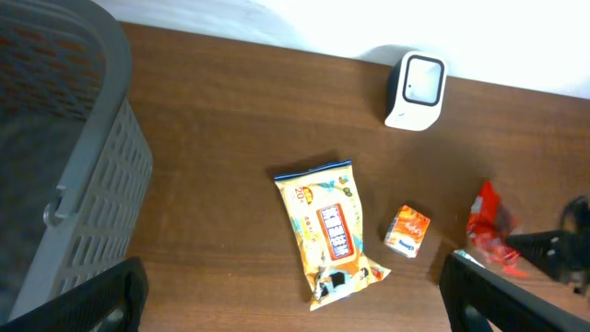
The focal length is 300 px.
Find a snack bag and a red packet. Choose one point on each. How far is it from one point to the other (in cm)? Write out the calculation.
Snack bag: pixel (318, 190), depth ≈ 49.9 cm
Red packet: pixel (492, 224), depth ≈ 57.5 cm
Difference across the image ≈ 35.1 cm
Depth difference = 57.5 − 49.9 = 7.6 cm
Straight-line distance = √(difference across the image² + depth difference²) = √(35.1² + 7.6²) = 35.9 cm
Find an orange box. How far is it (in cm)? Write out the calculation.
Pixel: (407, 231)
Opposite edges: (398, 251), (417, 212)
Span in pixels = √((417 − 398)² + (251 − 212)²) = 43 px
Real span ≈ 7.7 cm
Depth = focal length × real span / span in pixels = 300 × 7.7 / 43 = 53.7 cm
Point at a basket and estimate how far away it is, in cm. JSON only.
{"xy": [70, 53], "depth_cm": 30.6}
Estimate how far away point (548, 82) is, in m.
0.657
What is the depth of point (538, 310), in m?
0.065
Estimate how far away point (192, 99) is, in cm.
53.8
